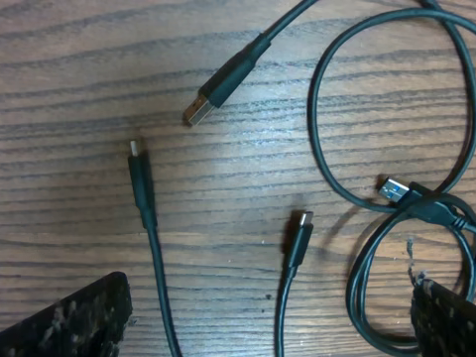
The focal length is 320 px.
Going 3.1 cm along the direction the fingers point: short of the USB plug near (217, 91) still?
yes
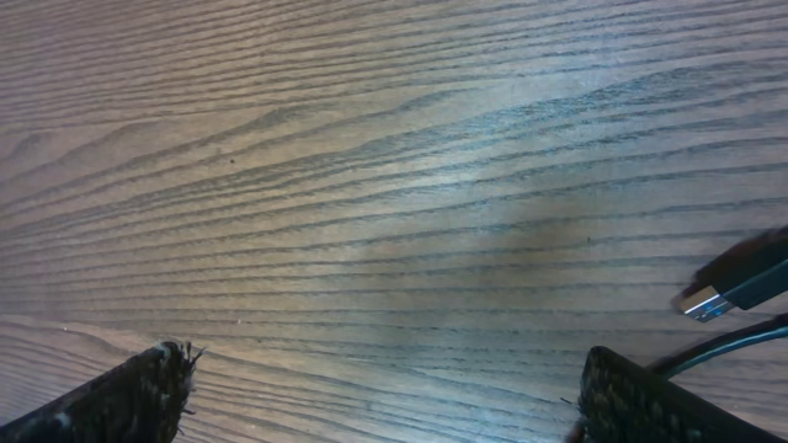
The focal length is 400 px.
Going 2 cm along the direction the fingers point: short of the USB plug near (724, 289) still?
yes
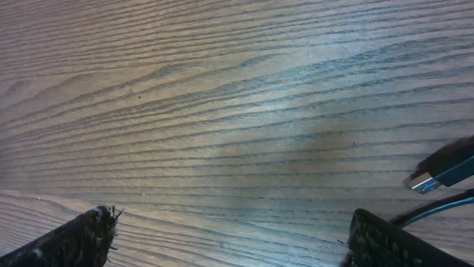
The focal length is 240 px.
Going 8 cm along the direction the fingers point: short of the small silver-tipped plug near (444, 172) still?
no
